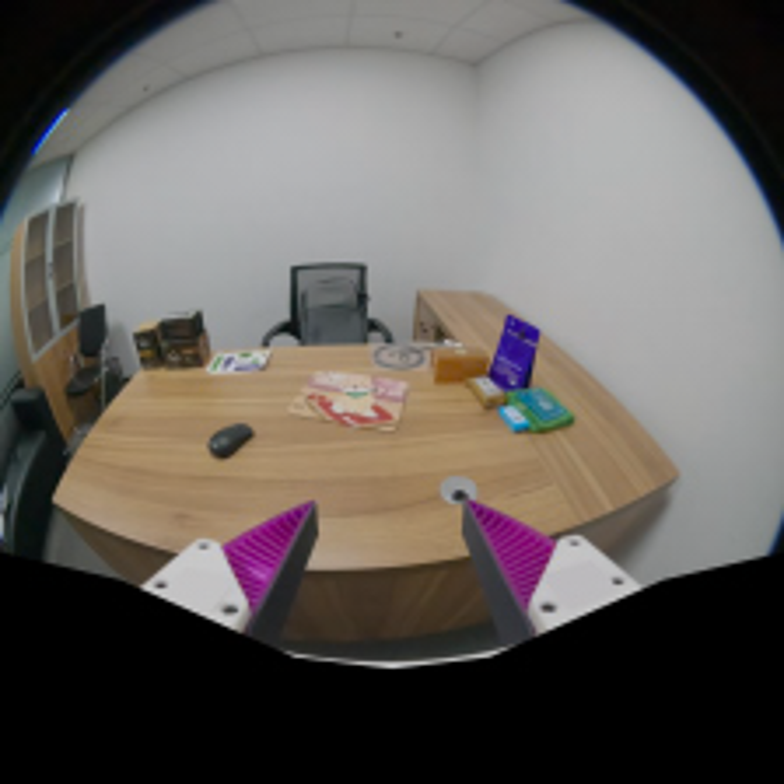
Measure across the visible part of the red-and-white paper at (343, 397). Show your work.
Physical size ≈ 24.3 cm
Opposite edges: (304, 392), (401, 406)
Size in the image = √((401 - 304)² + (406 - 392)²) = 98 px
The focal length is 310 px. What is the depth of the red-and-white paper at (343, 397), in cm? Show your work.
Distance = focal length · physical size / size in the image = 310 · 24.3 / 98 = 76.9 cm
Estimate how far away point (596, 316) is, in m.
0.935
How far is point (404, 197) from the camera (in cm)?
170.2
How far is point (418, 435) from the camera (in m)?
0.644
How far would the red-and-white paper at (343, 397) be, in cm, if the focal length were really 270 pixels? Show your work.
Distance = focal length · physical size / size in the image = 270 · 24.3 / 98 = 66.9 cm
